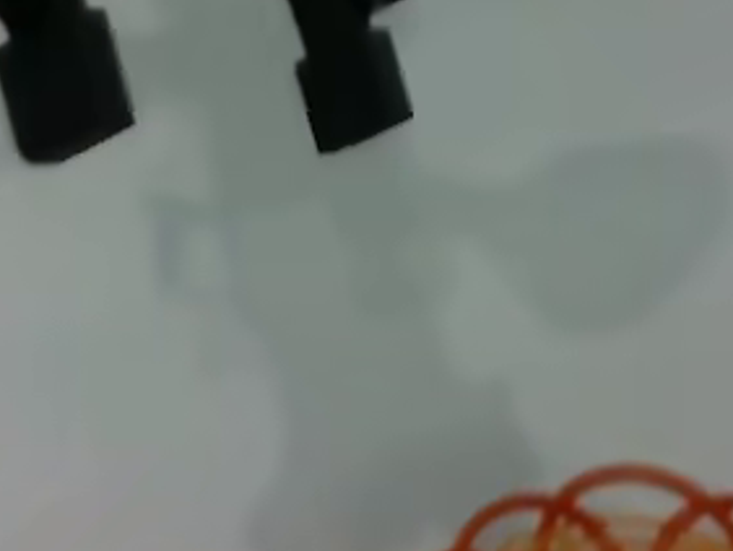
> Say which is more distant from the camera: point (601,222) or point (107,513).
Of the two, point (601,222) and point (107,513), the farther is point (601,222).
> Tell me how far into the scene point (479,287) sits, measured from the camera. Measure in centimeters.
The z-distance from the camera to point (479,287) is 45.5 cm.
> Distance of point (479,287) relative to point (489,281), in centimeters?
The real-world distance between point (489,281) and point (479,287) is approximately 0.4 cm.
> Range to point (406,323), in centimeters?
Along the camera's viewing axis, point (406,323) is 44.3 cm out.
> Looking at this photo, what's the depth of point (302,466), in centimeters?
From where the picture was taken, point (302,466) is about 40.1 cm away.
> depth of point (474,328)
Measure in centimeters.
The image puts point (474,328) at a depth of 44.2 cm.
